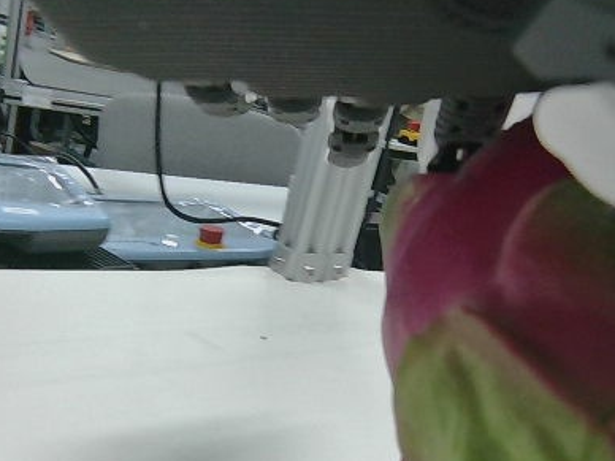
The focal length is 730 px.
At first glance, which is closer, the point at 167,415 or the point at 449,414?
the point at 449,414

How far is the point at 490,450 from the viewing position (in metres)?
0.110

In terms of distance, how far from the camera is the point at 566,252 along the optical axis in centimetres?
10.8

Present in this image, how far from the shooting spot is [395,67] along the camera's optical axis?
0.326ft

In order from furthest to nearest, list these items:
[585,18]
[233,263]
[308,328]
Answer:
[233,263]
[308,328]
[585,18]

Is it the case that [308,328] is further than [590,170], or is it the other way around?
[308,328]

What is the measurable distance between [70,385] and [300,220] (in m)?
0.311

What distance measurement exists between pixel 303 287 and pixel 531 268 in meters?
0.518

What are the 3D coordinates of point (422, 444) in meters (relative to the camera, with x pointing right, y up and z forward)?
(0.020, -0.037, 0.124)

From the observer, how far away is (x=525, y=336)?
0.351ft

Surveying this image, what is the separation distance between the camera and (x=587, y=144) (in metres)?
0.086

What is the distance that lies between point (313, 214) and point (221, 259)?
89 mm

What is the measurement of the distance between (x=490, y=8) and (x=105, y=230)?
0.510 metres

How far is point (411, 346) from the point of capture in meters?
0.123

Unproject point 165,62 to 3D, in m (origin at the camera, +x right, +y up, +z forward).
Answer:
(-0.019, 0.022, 0.100)

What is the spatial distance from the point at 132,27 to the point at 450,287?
0.063 m

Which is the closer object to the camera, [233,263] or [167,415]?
[167,415]

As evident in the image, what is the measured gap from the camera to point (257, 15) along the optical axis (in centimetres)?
9.0

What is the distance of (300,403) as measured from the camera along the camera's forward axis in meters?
0.406

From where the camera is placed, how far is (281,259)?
0.646m

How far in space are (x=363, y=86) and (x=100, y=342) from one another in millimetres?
340

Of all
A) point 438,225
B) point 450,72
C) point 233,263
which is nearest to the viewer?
point 450,72

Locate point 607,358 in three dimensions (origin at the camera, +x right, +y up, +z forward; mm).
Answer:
(42, -18, 102)
